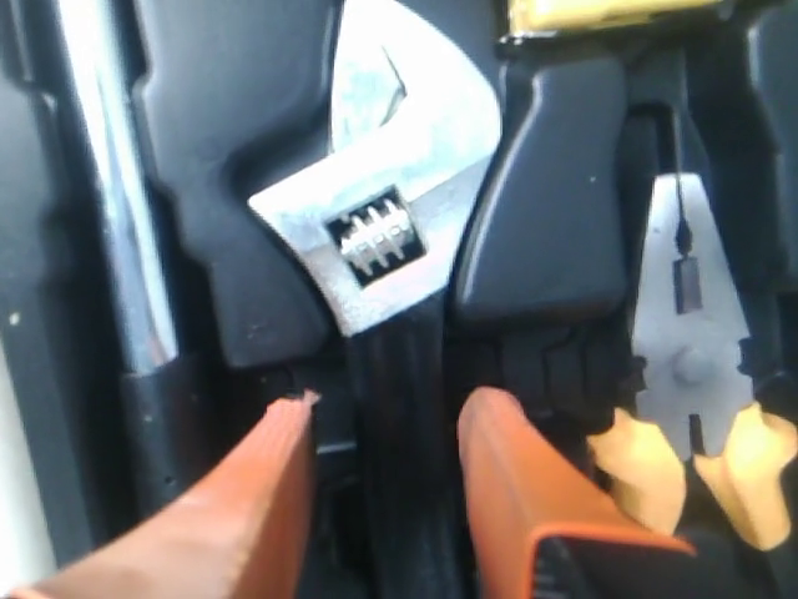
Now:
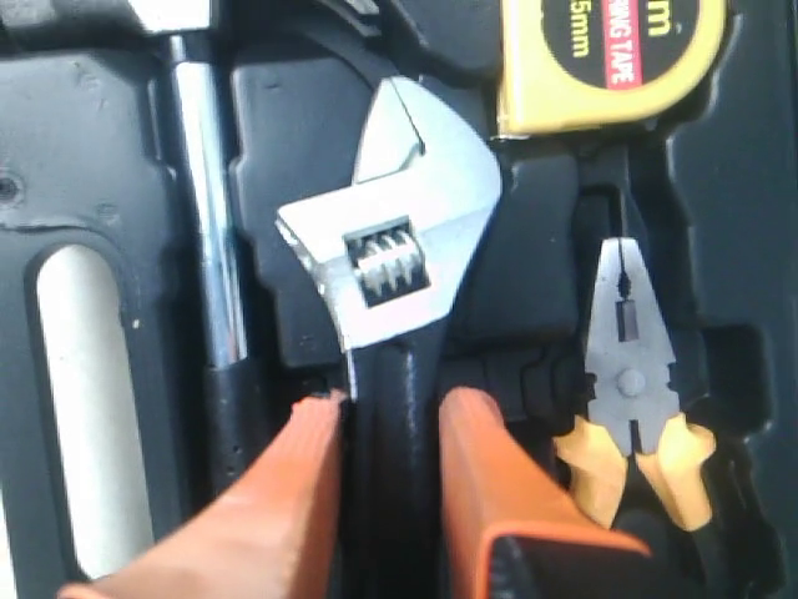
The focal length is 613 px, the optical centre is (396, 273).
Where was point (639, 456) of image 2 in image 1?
[700, 459]
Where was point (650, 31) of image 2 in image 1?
out of view
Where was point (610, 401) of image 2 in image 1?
[664, 391]
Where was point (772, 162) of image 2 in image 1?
out of view
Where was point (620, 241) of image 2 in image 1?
[678, 178]
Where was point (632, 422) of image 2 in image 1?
[692, 417]
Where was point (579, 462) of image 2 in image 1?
[625, 472]
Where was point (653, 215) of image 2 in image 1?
[723, 141]
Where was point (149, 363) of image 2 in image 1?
[36, 372]
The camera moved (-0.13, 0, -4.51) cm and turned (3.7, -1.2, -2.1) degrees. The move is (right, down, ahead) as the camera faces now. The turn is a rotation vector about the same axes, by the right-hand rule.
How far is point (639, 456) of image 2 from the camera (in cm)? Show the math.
In image 1: (700, 459)
Lens distortion: small
Without the rotation = (700, 459) rotated by (-3.7, 1.2, 2.1) degrees = (715, 517)
Disparity in x = 715 - 639 = 76 px
Pixels from centre = 715 - 396 = 319 px
Depth = (focal length × move right - pixels from centre × move ahead) / disparity = (613 × (-0.13) - 319 × (-4.51)) / 76 = (-79.69 - (-1438.69)) / 76 = 1359 / 76 = 17.9 cm
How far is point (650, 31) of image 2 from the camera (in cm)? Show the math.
In image 1: out of view, so can't triangulate
Depth by eye ≈ 15.5 cm
